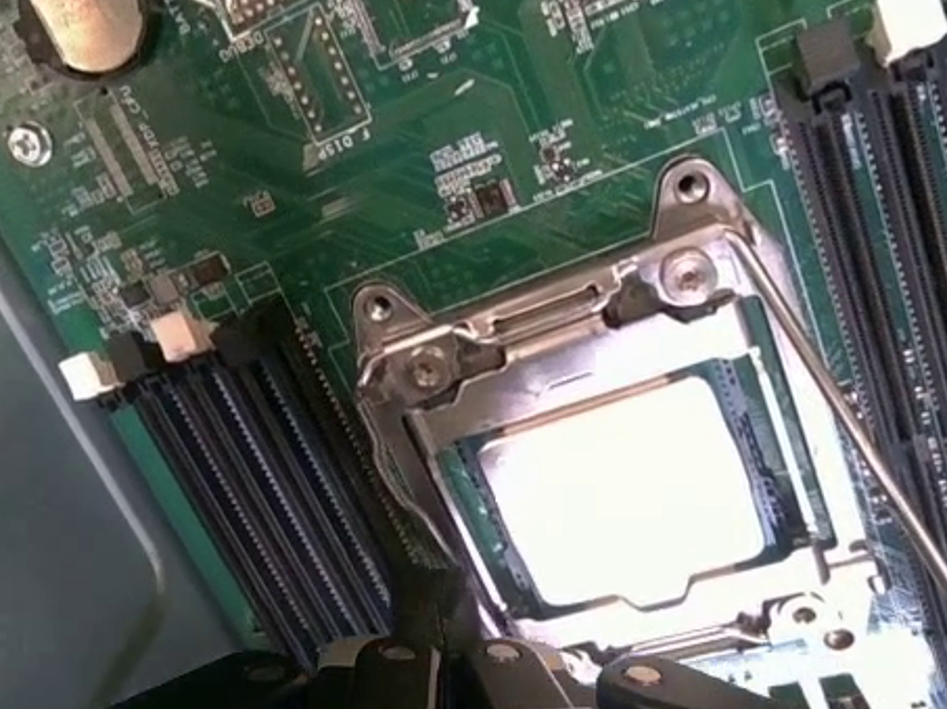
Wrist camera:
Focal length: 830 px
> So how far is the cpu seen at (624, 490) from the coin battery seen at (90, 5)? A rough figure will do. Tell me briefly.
Around 12 cm.
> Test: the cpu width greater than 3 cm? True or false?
true
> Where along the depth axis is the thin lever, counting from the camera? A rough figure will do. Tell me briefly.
The camera is 14 cm from the thin lever.
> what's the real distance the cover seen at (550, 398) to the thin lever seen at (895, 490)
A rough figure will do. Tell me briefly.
About 6 cm, straight-line.
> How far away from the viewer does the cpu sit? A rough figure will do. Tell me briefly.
Somewhere near 15 cm.
